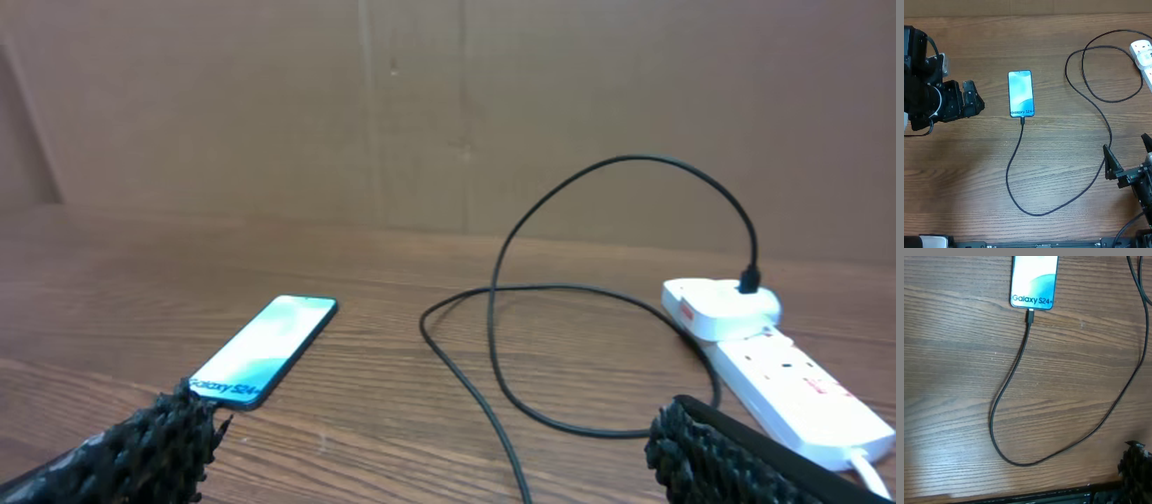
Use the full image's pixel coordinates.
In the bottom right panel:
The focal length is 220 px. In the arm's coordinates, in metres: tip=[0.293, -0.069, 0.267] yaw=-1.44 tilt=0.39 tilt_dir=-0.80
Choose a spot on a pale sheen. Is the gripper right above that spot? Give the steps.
Pale sheen: at (938, 456)
Going straight down, the gripper lands at: (945, 363)
Error right in the image: about -0.017 m
Error up in the image: about -0.162 m
Image right, in the arm's axes = (cos(yaw), sin(yaw)) = (cos(-1.44), sin(-1.44)) = (0.130, -0.991)
Image up, in the arm's axes = (-sin(yaw), cos(yaw)) = (0.991, 0.130)
Move = error right * image right + error up * image up = -0.017 * (0.130, -0.991) + (-0.162) * (0.991, 0.130) = (-0.163, -0.004) m
Goal = tip + move = (0.293, -0.069) + (-0.163, -0.004) = (0.130, -0.073) m
Length of the move = sqrt((-0.163)^2 + (-0.004)^2) = 0.163 m
Lined up (within 0.02 m)? 0.163 >= 0.02, so no
